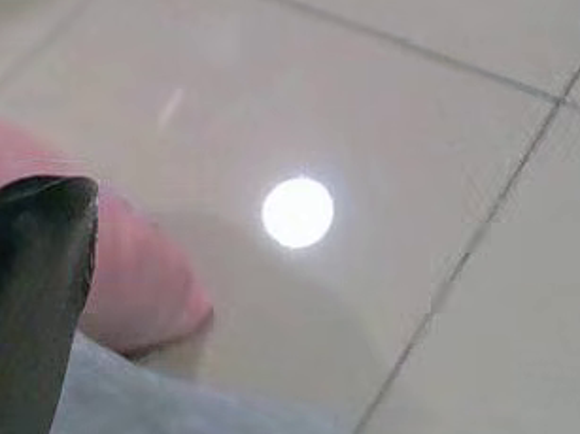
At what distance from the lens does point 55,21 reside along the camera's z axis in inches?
32.70

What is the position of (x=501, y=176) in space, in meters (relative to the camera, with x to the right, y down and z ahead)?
(0.181, -0.036, 0.658)

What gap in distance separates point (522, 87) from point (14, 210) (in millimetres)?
673

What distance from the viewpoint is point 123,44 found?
0.800m

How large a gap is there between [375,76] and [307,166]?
0.390 feet

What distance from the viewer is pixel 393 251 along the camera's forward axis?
64.0 cm

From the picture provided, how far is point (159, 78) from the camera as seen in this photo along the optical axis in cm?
77.3

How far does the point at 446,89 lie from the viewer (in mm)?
711

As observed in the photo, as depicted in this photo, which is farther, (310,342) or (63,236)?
(310,342)

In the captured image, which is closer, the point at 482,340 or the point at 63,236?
the point at 63,236

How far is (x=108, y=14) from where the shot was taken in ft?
2.700

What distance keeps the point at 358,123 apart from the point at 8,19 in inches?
16.80

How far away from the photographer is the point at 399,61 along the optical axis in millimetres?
736

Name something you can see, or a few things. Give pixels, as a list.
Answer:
- light glare (299,210)

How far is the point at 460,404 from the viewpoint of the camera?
57.4 centimetres

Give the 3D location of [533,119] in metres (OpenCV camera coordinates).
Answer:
(0.217, -0.087, 0.680)

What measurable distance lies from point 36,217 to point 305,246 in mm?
574

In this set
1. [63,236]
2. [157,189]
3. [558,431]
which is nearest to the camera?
[63,236]
